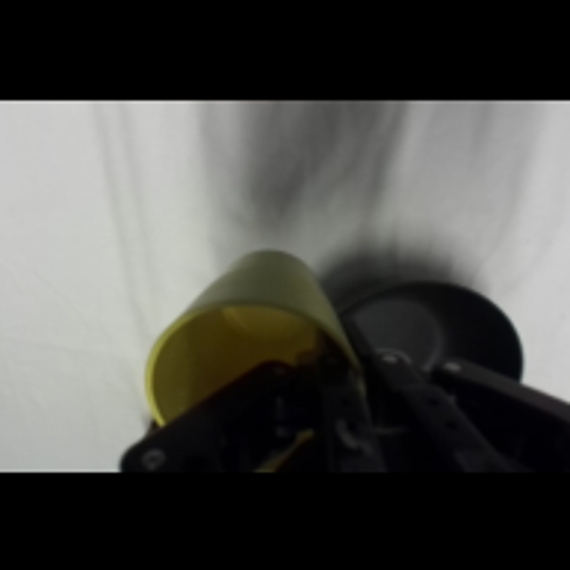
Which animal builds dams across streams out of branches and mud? The beaver
How far does the black bowl near (441, 332) lie from the point of view of this shot? 33.1 centimeters
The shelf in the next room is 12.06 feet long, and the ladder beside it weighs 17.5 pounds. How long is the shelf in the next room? The shelf in the next room is 12.06 feet long.
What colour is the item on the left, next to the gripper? Yellow
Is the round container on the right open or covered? Open
From this vantage point, how far off is the point at (39, 258)? 32.0 centimeters
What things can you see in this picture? There is a yellow cup, a black round container and a black gripper over a white surface.
